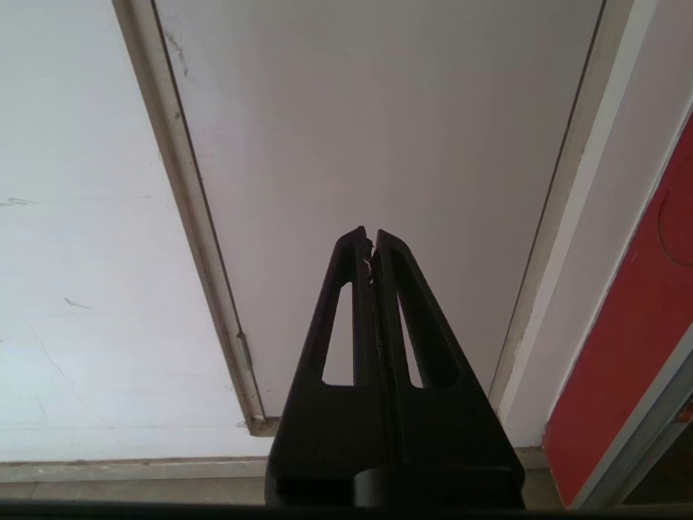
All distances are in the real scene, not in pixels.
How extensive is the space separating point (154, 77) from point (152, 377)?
0.712 meters

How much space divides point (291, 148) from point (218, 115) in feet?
0.381

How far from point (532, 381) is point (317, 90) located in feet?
2.746

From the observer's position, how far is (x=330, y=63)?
0.624 meters

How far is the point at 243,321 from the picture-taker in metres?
0.994

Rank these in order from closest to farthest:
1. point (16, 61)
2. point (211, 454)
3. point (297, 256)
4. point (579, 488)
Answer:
point (16, 61) < point (297, 256) < point (579, 488) < point (211, 454)

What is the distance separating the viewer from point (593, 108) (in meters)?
0.672

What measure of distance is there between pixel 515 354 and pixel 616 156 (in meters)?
0.561

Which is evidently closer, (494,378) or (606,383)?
(606,383)

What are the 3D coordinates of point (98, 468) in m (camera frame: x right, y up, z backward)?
(-0.706, -0.593, -1.292)

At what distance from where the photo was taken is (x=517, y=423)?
122.4cm

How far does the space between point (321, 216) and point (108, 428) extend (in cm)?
92.3

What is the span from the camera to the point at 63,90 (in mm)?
618

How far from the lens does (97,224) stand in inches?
30.59

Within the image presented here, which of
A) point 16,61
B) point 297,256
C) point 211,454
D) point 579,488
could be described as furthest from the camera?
point 211,454

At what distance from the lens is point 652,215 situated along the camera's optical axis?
0.728 m

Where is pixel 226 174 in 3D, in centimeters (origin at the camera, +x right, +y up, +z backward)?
(-19.1, 13.6, -74.1)

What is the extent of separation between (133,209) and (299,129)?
0.306 m

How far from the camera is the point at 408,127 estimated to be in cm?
69.2

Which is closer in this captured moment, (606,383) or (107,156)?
(107,156)

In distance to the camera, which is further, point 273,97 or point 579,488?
point 579,488

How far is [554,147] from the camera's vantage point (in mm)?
722

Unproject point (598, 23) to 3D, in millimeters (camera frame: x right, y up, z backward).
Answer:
(316, 297, -601)
